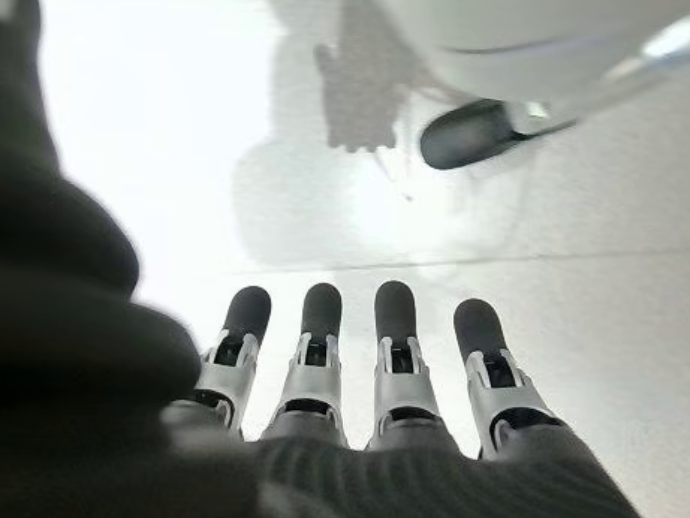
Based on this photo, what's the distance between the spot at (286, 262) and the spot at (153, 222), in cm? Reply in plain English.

The spot at (286, 262) and the spot at (153, 222) are 18.0cm apart.

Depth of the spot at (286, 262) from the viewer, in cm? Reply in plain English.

Looking through the camera, the spot at (286, 262) is about 56.9cm away.

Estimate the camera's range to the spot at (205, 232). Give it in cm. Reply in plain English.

The camera sees the spot at (205, 232) at a depth of 57.0cm.

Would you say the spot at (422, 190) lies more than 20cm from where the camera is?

Yes.

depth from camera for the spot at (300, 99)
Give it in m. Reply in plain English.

The distance between the lens and the spot at (300, 99) is 0.527m.

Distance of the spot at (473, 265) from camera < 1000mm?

Yes.

